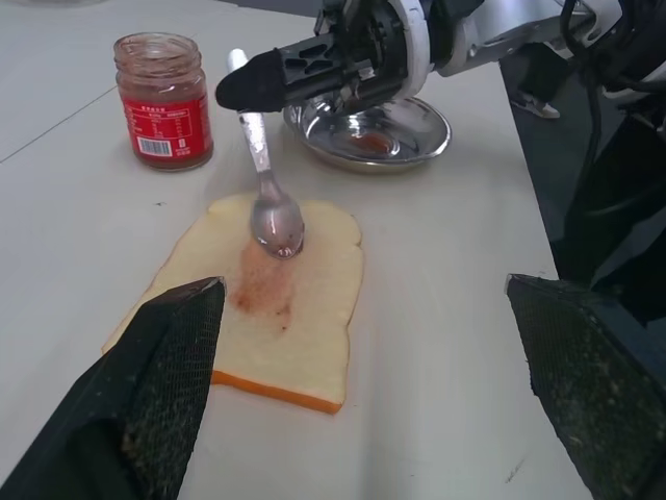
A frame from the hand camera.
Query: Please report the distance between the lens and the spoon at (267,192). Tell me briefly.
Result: Around 8.5 inches.
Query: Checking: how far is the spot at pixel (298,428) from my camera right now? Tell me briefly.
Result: 6.9 inches or so.
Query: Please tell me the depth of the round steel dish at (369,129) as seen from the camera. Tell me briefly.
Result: 14.2 inches from the camera.
